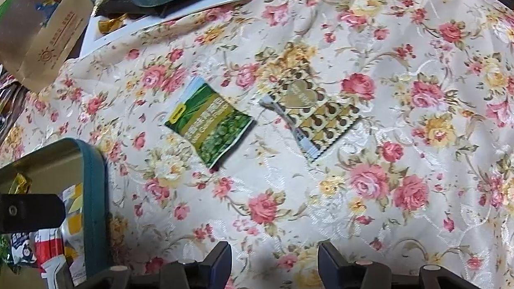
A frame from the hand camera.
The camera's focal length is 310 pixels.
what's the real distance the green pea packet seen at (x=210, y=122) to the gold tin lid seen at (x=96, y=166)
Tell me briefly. Estimated: 121 millimetres.
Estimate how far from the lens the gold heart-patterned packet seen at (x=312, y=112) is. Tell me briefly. Maybe 219 millimetres.
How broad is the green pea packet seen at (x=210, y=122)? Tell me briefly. 46 millimetres or so.
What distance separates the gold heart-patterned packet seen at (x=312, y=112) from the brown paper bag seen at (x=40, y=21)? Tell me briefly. Just about 362 millimetres.
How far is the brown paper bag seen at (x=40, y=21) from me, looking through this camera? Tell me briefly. That's 272 millimetres.
